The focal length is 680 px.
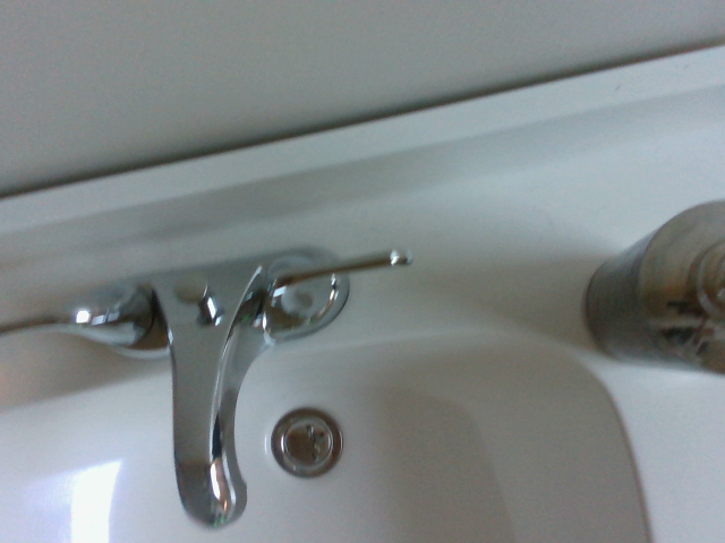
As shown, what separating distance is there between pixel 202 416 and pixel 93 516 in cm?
12.4

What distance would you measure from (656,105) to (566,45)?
2.13 inches

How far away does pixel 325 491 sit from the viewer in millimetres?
369

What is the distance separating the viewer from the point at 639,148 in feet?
1.149

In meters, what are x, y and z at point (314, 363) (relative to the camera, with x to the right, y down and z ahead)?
(-0.027, 0.053, 0.369)

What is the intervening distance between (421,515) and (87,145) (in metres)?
0.246

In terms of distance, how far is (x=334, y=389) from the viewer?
0.369 meters

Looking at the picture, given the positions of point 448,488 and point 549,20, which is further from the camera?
point 448,488

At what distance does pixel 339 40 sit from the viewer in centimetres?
25.6

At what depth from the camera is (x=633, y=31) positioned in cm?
28.5

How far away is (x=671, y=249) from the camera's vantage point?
23.2cm

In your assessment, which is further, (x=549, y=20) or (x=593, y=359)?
(x=593, y=359)

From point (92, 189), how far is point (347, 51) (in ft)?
0.446

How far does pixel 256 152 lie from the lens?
1.012 ft

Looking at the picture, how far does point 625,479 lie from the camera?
0.346m

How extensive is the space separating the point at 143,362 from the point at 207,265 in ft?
0.221

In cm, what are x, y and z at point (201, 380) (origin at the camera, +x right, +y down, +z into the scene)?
(-7.7, 5.5, 32.6)

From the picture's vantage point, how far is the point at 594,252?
1.150 feet

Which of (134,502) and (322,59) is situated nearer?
(322,59)

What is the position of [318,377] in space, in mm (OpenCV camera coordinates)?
(-24, 61, 369)

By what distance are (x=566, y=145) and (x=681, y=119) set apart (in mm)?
54
